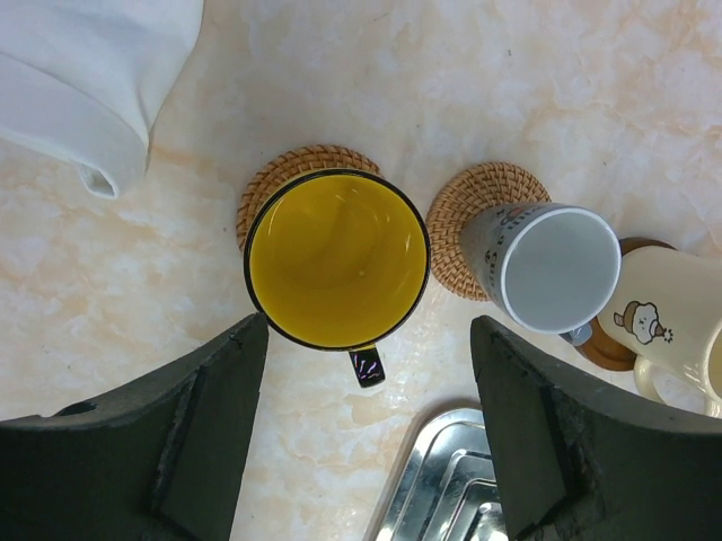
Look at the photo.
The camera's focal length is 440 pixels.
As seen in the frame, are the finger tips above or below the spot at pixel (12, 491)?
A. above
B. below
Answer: A
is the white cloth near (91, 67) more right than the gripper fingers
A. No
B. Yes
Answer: A
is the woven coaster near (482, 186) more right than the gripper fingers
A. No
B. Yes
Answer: B
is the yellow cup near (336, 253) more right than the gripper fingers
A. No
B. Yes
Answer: A
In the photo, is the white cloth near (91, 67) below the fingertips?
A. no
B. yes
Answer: A
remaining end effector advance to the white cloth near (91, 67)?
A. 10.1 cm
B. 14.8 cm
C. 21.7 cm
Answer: B
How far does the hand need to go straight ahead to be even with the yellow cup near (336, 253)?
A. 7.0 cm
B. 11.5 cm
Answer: B
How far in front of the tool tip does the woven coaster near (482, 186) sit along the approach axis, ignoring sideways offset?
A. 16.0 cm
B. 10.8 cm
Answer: A
